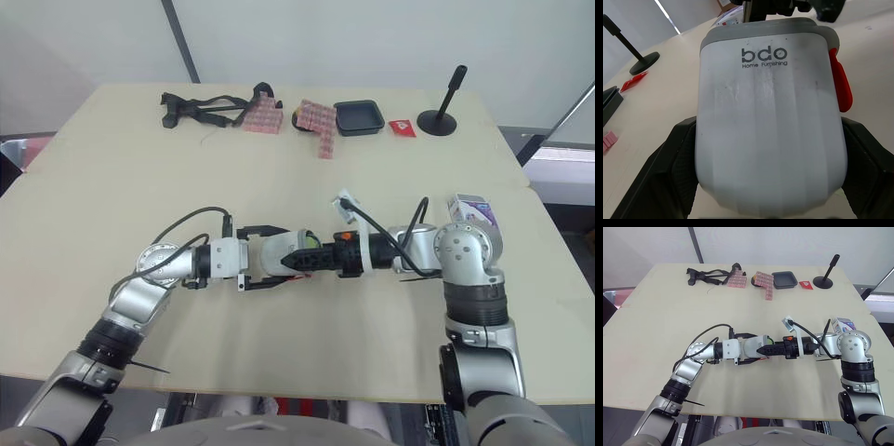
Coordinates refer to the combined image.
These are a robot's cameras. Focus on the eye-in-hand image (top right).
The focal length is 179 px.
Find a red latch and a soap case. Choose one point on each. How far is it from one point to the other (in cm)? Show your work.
Red latch: pixel (840, 87), depth ≈ 8.9 cm
Soap case: pixel (769, 118), depth ≈ 6.6 cm
Gap across the image ≈ 4.1 cm
Depth gap = 8.9 − 6.6 = 2.3 cm
Total distance = √(gap across the image² + depth gap²) = √(4.1² + 2.3²) = 4.7 cm
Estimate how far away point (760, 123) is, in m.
0.07
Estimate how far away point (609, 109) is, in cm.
38.6
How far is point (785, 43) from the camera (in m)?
0.08
